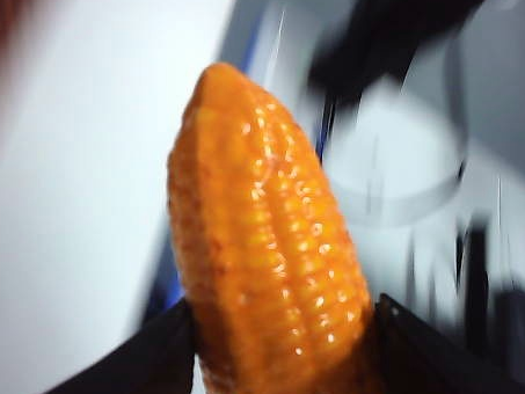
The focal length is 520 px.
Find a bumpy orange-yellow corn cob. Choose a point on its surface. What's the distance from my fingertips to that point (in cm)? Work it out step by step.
Where the fingertips would meet: pixel (286, 313), depth ≈ 13.3 cm
Bumpy orange-yellow corn cob: pixel (274, 311), depth ≈ 10.7 cm
Ahead = object depth - fingertip depth = 10.7 - 13.3 = -2.6 cm
Right of the fingertips ≈ -0.3 cm
Down from the fingertips ≈ -0.6 cm
Total distance = √(ahead² + right² + down²) = √((-2.6)² + (-0.3)² + (-0.6)²) = 2.7 cm
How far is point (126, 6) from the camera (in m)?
0.372
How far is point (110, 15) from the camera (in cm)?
36.2
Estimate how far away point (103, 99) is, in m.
0.348
